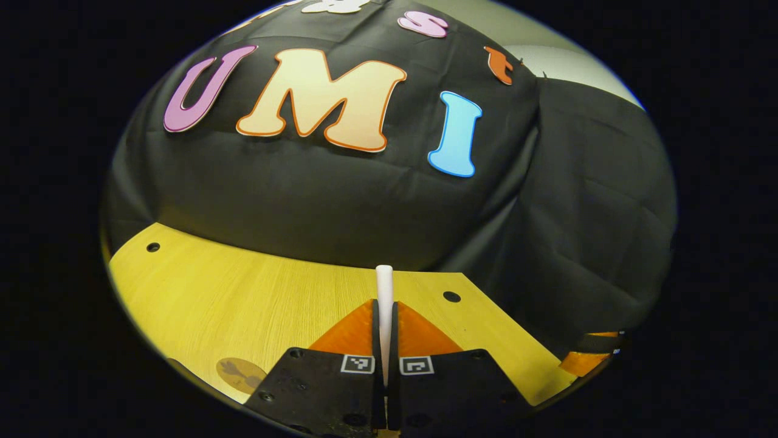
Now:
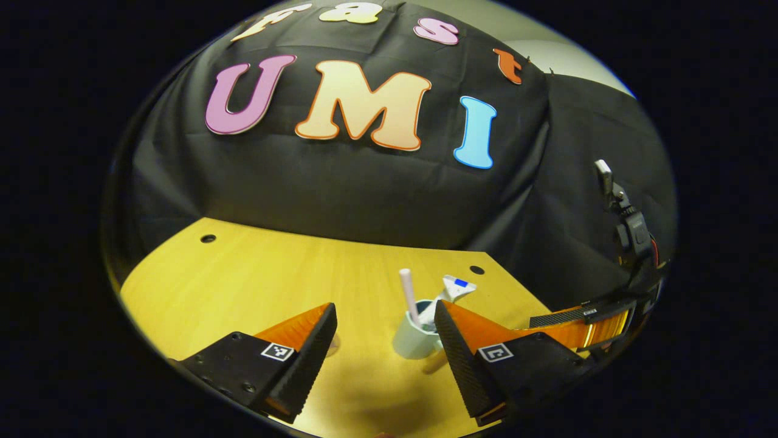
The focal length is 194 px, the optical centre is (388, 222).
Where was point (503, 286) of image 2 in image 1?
[483, 316]
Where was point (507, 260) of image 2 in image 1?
[486, 282]
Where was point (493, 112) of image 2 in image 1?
[479, 111]
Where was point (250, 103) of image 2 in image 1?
[201, 97]
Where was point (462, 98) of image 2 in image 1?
[442, 94]
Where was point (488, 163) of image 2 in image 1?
[469, 170]
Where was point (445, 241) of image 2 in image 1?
[414, 260]
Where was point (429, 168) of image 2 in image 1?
[397, 174]
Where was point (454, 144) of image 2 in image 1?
[430, 146]
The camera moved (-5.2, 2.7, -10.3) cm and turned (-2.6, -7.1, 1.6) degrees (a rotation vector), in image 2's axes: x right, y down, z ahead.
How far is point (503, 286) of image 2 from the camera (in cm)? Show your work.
In image 1: (483, 316)
Lens distortion: too large to triangulate
Estimated depth ≈ 47.8 cm
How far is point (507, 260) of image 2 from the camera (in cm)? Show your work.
In image 1: (486, 282)
Lens distortion: too large to triangulate
Estimated depth ≈ 75.1 cm
